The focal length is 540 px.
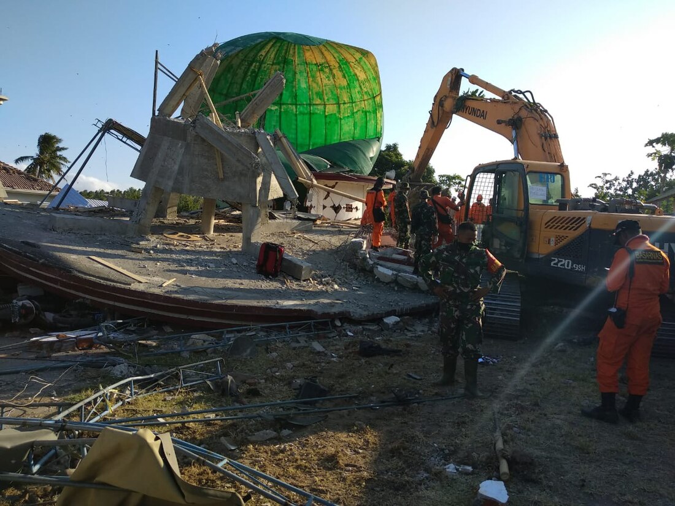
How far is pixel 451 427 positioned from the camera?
15.4ft

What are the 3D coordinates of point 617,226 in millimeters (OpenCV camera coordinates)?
(2716, -262, 5195)

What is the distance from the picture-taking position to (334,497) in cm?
350

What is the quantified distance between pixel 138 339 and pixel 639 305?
5.87 m

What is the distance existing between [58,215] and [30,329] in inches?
152

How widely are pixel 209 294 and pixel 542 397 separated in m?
5.11

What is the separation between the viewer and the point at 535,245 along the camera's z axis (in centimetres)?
794

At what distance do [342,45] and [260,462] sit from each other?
25.5 metres

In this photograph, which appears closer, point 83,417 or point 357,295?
point 83,417

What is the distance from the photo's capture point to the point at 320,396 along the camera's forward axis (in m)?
5.35

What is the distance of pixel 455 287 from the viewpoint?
18.1 ft

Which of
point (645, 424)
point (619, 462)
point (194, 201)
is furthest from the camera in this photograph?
point (194, 201)

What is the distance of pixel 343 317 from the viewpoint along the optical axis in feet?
27.8

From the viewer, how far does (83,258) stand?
8758mm

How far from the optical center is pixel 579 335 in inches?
309

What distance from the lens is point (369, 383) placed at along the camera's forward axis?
5.90 meters

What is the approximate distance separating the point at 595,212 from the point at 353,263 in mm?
5238

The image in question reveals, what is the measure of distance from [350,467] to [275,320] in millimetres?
4332

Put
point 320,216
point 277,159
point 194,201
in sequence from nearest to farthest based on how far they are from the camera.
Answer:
1. point 277,159
2. point 320,216
3. point 194,201

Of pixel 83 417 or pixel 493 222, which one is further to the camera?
pixel 493 222

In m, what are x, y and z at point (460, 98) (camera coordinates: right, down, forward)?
(2.86, -3.60, 12.46)

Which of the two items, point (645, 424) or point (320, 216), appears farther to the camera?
point (320, 216)

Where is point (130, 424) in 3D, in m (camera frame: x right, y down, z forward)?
(-1.68, 1.39, 4.34)
